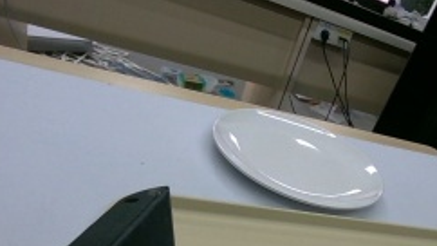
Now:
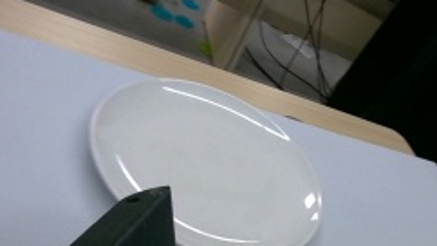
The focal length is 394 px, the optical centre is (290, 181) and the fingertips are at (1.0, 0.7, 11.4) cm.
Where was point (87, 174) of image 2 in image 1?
[217, 162]
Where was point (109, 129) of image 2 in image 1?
[224, 137]
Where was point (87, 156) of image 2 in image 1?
[215, 152]
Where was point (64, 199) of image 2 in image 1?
[207, 175]
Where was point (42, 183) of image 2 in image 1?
[191, 167]
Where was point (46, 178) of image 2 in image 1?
[193, 164]
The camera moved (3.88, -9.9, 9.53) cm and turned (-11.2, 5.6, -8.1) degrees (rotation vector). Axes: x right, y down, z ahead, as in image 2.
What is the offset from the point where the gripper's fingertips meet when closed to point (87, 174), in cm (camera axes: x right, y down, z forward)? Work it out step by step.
Match in image 1: (217, 162)
Lens distortion: small
Corrected for the turn = (217, 162) rotated by (11.2, -5.6, 8.1) degrees = (183, 68)
Disparity in y = 68 - 174 = -106 px
Pixels from centre = 68 - 181 = -113 px
Depth = (focal length * move down - pixels from centre * move ahead) / disparity = (394 * (-9.9) - (-113) * 9.53) / (-106) = (-3900.6 - (-1076.89)) / (-106) = -2823.71 / (-106) = 26.6 cm
Right of the camera = (x - centre x) * depth / focal length = (87 - 290) * 26.6 / 394 = -13.7 cm
Down from the camera = (y - centre y) * depth / focal length = (174 - 181) * 26.6 / 394 = -0.5 cm
Offset = (right, down, depth) - fingertips = (-13.7, -0.5, 26.6) - (1.0, 0.7, 11.4) = (-14.7, -1.2, 15.2) cm
Between the fingers? no
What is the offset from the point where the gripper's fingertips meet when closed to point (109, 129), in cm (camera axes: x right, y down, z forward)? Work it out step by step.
Match in image 1: (224, 137)
Lens distortion: small
Corrected for the turn = (224, 137) rotated by (11.2, -5.6, 8.1) degrees = (193, 42)
Disparity in y = 42 - 129 = -87 px
Pixels from centre = 42 - 181 = -139 px
Depth = (focal length * move down - pixels from centre * move ahead) / disparity = (394 * (-9.9) - (-139) * 9.53) / (-87) = (-3900.6 - (-1324.67)) / (-87) = -2575.93 / (-87) = 29.6 cm
Right of the camera ~ -13.8 cm
Down from the camera ~ -4.0 cm
Offset = (right, down, depth) - fingertips = (-13.8, -4.0, 29.6) - (1.0, 0.7, 11.4) = (-14.8, -4.7, 18.2) cm
Between the fingers? no
